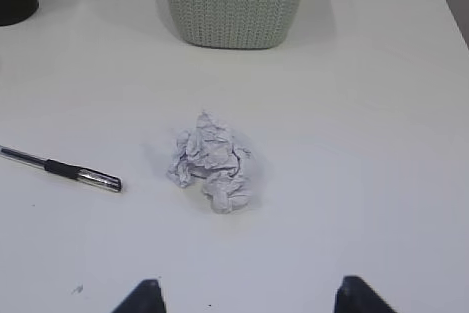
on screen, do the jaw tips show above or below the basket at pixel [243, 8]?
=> below
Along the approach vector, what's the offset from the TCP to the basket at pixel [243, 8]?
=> ~16.8 inches
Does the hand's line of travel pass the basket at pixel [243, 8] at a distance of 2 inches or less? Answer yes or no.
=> yes
